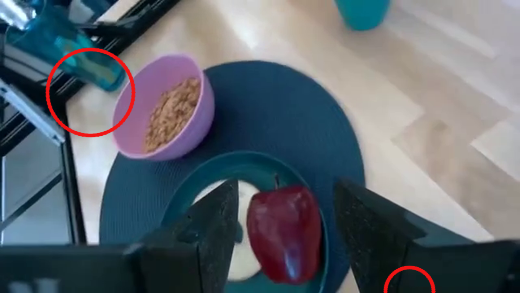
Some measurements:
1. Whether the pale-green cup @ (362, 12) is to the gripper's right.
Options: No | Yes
Yes
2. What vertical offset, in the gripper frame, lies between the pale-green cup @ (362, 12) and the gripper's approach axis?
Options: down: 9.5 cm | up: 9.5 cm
up: 9.5 cm
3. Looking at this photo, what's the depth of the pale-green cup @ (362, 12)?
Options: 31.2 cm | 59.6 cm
31.2 cm
